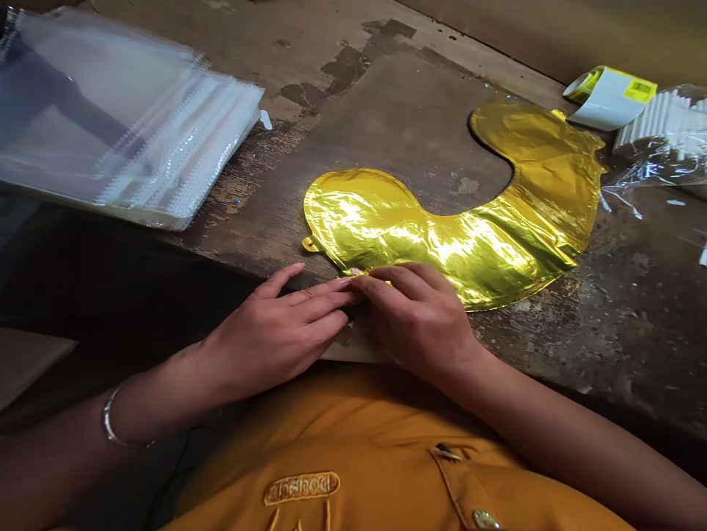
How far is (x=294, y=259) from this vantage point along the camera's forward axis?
0.734ft

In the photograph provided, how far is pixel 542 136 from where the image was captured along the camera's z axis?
33.7 cm

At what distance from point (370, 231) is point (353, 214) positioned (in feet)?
0.099

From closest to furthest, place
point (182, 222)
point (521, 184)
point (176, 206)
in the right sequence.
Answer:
point (176, 206)
point (182, 222)
point (521, 184)

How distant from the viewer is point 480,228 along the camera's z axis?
27.2 cm

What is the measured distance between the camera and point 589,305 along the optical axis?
0.295 meters

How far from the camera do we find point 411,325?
159 mm

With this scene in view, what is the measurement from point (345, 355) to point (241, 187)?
0.247 meters

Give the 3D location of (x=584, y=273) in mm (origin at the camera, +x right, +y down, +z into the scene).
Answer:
(287, 13, 307)

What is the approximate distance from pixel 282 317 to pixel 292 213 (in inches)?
5.56

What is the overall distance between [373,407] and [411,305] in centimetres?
13.7

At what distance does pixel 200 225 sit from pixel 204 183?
0.050 meters

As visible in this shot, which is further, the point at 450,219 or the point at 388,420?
the point at 450,219

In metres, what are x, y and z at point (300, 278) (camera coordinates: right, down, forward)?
(-0.052, 0.016, 0.220)

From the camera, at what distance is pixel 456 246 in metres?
0.264

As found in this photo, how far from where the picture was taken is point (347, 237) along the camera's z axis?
23.5 centimetres

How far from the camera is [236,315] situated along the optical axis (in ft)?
0.563

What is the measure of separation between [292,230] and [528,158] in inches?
13.44

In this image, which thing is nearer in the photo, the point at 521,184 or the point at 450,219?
the point at 450,219

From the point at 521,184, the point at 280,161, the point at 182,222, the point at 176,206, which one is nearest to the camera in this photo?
the point at 176,206

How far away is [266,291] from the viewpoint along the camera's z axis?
7.28 inches

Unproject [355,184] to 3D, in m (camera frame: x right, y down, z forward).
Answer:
(0.001, -0.117, 0.256)

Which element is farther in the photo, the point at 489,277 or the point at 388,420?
the point at 489,277
